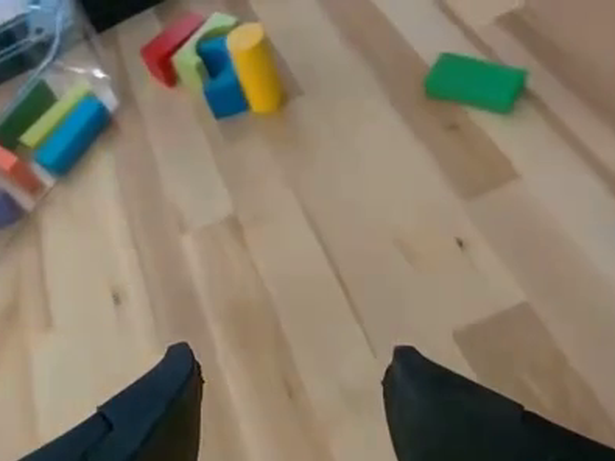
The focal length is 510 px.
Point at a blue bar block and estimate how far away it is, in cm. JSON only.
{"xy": [64, 147], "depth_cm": 42.6}
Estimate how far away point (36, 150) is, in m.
0.436
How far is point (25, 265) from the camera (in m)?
0.402
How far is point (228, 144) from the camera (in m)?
0.400
